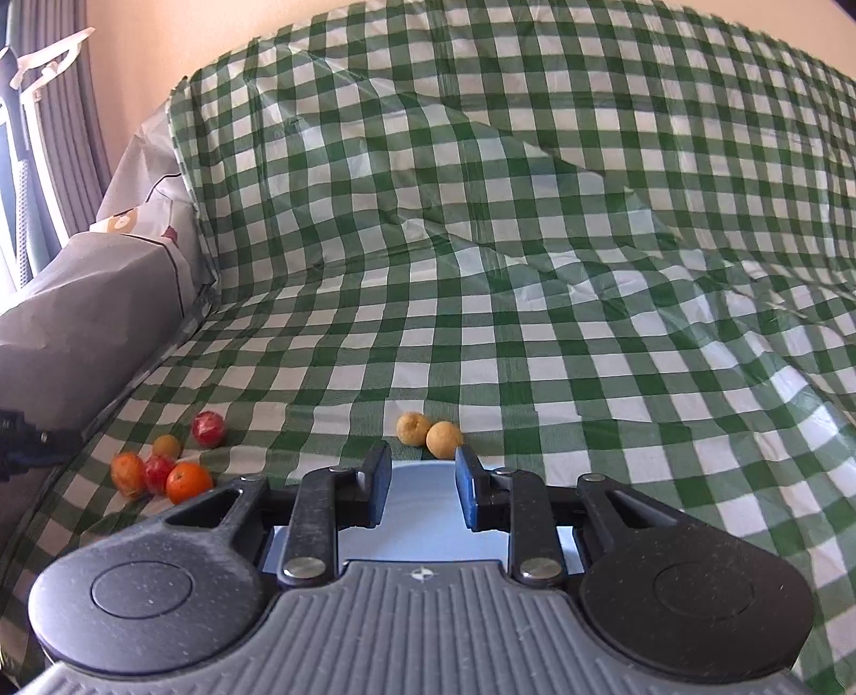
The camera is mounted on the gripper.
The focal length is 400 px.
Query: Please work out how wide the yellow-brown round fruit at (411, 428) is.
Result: Approx. 2.5 centimetres
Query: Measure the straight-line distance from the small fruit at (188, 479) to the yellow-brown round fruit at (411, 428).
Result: Approx. 17.5 centimetres
